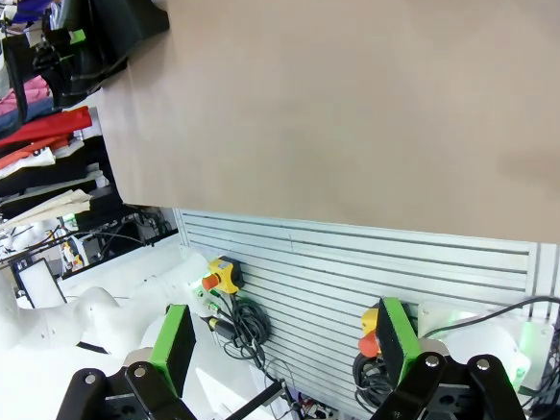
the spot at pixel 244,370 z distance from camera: 44 in.
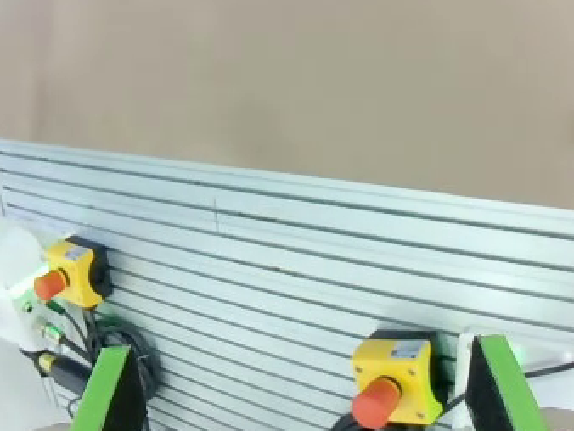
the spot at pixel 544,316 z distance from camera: 21 in.
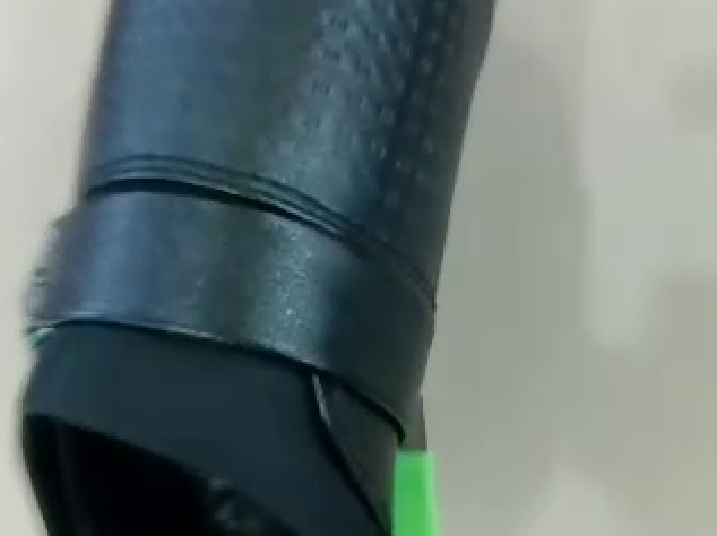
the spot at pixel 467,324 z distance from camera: 10 in.
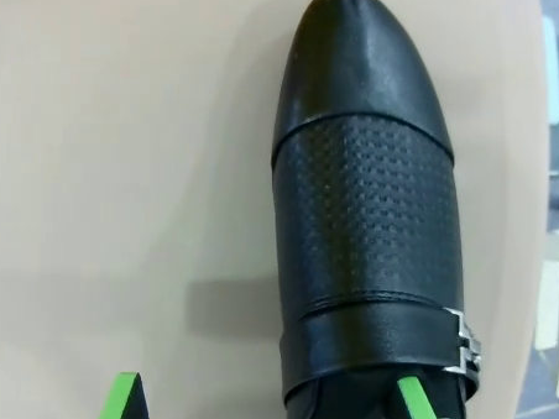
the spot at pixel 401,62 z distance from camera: 7 in.
